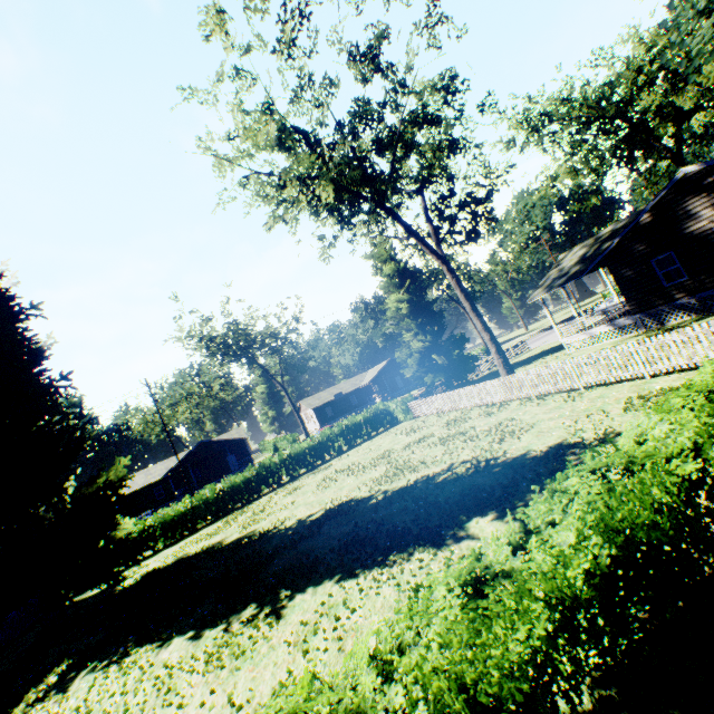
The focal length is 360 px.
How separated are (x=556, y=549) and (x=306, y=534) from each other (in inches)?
434

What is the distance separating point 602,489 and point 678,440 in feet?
3.99

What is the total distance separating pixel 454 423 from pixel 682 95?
3250cm

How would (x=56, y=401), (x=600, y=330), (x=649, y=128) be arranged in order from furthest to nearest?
(x=649, y=128)
(x=600, y=330)
(x=56, y=401)

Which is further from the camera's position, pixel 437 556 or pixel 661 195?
pixel 661 195

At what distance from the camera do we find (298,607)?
26.3 feet

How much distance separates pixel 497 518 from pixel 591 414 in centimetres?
583

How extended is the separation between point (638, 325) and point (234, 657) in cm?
2418

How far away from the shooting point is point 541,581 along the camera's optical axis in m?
2.90

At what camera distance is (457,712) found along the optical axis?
97.3 inches

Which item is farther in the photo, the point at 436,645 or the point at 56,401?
the point at 56,401

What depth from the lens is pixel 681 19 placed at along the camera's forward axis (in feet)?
62.1

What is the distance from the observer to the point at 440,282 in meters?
55.2

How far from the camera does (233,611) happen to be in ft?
30.5

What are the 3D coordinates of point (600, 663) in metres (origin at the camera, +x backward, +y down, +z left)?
(-3.06, 2.63, -2.09)

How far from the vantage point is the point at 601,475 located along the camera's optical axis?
14.4 feet

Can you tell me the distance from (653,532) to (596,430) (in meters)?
7.85

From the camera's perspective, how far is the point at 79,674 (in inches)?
388

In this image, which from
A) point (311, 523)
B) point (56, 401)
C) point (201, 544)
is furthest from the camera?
point (201, 544)

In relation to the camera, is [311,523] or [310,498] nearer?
[311,523]

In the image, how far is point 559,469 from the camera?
880 cm

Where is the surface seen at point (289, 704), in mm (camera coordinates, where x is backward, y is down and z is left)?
(-2789, 2715, 527)

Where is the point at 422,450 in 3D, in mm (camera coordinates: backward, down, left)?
(-17016, 4440, -3111)
